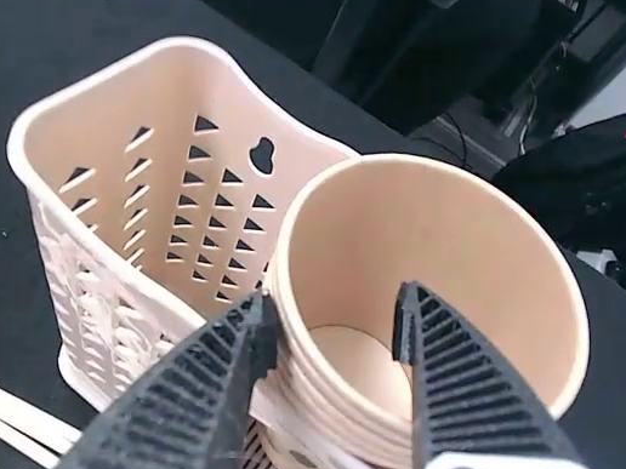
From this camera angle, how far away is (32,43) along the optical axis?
354mm

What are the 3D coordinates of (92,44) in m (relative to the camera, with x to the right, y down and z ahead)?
(-0.147, -0.127, 0.370)

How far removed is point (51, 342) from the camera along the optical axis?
0.867ft

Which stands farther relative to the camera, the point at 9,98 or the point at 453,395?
the point at 9,98

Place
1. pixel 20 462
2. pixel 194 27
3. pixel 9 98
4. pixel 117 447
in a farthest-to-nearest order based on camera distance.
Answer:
1. pixel 194 27
2. pixel 9 98
3. pixel 20 462
4. pixel 117 447

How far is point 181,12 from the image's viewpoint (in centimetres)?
41.3

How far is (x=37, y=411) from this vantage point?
9.81 inches

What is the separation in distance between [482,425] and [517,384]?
0.011 metres

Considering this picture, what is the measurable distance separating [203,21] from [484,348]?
1.245ft

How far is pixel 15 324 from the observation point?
263 mm

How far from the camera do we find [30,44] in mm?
354

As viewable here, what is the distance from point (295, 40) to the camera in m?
0.704

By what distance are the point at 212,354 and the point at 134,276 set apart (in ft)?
0.168

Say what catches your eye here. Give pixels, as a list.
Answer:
- beige perforated basket (119, 192)

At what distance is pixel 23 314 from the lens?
26.6cm

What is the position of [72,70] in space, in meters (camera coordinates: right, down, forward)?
(-0.155, -0.105, 0.357)

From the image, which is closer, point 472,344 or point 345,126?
point 472,344

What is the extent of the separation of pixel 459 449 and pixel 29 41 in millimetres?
371
